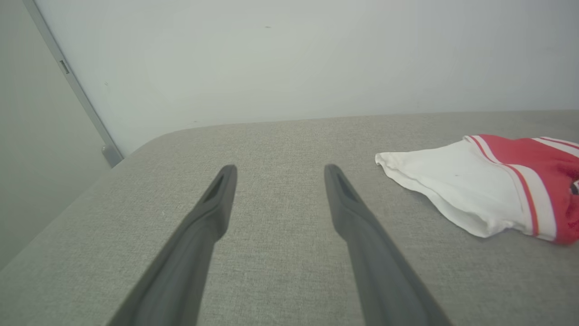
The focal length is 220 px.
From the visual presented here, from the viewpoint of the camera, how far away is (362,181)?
251 millimetres

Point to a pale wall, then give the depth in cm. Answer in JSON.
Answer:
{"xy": [290, 58], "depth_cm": 54.8}

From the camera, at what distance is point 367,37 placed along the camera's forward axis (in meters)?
0.501

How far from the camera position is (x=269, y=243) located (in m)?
0.202

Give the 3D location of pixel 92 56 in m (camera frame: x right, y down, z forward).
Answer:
(-0.554, -0.284, 0.602)

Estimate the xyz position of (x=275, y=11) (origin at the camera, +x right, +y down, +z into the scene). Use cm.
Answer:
(-2.8, -33.0, 49.5)

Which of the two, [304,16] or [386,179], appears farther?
[304,16]

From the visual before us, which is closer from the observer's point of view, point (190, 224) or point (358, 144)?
point (190, 224)

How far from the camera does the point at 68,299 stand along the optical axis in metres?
0.186

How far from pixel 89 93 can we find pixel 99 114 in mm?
72

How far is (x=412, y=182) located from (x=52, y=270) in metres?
0.394

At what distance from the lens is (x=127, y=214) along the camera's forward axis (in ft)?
0.869

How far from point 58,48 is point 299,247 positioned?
0.858 metres

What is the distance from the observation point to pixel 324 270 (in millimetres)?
176

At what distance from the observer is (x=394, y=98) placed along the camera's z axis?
1.877 ft

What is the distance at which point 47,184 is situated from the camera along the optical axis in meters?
0.570

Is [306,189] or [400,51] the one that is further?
[400,51]

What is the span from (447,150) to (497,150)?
0.051 m
